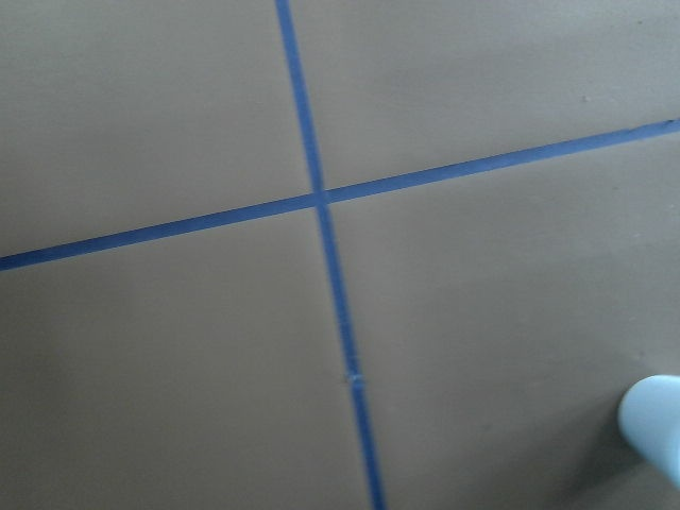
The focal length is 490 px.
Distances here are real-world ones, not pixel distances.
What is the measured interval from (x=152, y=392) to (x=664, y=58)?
0.450 m

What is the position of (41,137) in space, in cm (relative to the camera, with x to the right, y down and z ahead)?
(-21.8, -8.8, 36.1)

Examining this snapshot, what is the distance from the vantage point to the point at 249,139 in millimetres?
362

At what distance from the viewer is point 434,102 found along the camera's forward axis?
1.193ft

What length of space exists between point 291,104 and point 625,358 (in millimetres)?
307

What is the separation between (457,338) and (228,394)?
170 millimetres

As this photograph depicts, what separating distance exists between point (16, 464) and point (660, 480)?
46.7cm

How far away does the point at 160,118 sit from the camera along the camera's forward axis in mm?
361

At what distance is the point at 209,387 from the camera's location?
0.357 m

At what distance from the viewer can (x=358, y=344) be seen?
35.9cm

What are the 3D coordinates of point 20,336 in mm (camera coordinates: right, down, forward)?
(-232, 57, 357)

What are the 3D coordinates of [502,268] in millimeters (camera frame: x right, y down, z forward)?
(118, 8, 361)

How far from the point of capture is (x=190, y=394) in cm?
35.7

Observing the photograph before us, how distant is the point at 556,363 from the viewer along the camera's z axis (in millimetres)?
360

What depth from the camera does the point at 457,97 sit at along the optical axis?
36.4 centimetres

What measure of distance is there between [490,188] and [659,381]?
7.06 inches

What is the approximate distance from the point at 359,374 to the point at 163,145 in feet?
0.723

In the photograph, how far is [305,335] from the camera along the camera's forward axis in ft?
1.177
